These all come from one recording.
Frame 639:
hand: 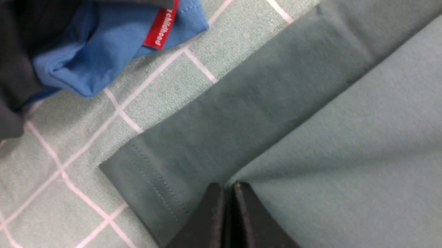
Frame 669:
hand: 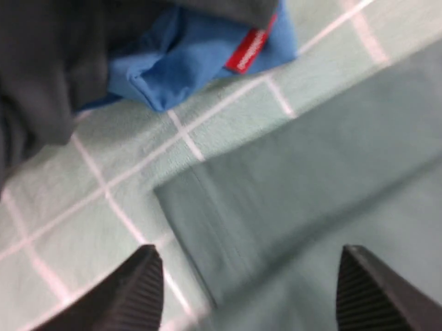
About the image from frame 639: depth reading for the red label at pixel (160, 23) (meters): 0.155
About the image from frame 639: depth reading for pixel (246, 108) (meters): 0.158
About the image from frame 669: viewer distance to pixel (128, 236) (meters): 0.209
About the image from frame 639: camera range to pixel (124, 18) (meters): 0.151
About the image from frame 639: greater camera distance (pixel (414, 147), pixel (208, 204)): pixel (414, 147)
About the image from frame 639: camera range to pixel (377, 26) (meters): 0.144
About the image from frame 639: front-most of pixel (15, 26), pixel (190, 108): pixel (15, 26)
